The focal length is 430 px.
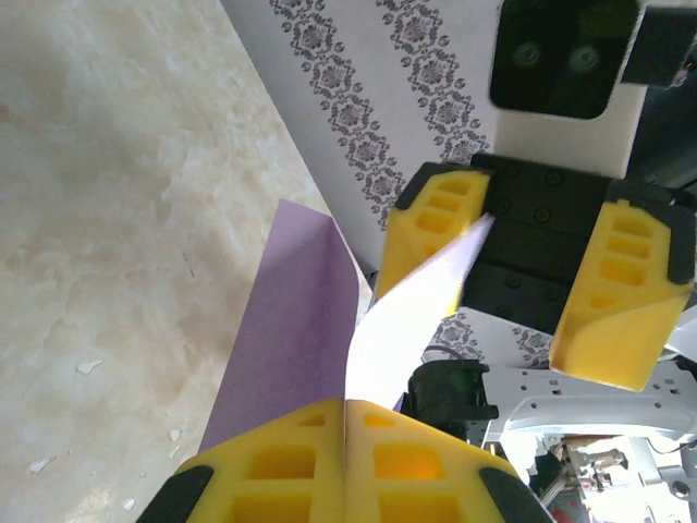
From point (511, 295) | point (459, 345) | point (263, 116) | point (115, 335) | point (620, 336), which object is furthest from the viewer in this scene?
point (459, 345)

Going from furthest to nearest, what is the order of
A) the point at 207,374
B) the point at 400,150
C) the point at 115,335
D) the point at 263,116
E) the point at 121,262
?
the point at 400,150
the point at 263,116
the point at 207,374
the point at 121,262
the point at 115,335

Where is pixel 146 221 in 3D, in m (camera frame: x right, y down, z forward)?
(-0.143, -0.032, 0.313)

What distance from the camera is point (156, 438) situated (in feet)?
0.856

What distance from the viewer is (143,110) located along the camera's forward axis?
0.349m

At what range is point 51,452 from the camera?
8.19 inches

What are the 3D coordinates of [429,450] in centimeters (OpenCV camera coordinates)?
(1.5, 3.1, 7.1)

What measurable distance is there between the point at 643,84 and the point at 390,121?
51.6cm

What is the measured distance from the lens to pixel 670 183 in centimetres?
20.8

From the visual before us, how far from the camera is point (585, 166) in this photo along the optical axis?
16.4 centimetres

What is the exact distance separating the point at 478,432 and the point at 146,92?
41.9cm

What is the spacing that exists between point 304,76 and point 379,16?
0.436 feet

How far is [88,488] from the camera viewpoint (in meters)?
0.217

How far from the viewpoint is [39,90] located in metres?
0.269

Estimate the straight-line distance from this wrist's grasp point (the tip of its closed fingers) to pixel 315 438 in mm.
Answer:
21

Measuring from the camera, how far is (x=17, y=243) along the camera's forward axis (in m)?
0.227

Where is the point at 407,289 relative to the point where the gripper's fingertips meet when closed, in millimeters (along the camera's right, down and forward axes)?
(16, -28, 16)

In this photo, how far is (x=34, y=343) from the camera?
0.218 m

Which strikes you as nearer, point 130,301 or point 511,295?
point 511,295

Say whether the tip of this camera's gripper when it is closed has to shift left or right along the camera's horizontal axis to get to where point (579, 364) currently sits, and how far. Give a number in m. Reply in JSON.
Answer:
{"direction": "right", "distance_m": 0.062}

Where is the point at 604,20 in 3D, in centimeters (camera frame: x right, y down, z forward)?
(8.3, -7.7, 13.3)

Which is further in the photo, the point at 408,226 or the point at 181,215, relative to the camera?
the point at 181,215

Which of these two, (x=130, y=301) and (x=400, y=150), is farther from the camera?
(x=400, y=150)

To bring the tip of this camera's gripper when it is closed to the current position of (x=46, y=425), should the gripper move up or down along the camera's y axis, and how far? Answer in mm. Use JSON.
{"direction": "down", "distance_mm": 45}

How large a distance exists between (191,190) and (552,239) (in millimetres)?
299

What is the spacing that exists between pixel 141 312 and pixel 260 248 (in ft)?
0.559

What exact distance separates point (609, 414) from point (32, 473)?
43.1cm
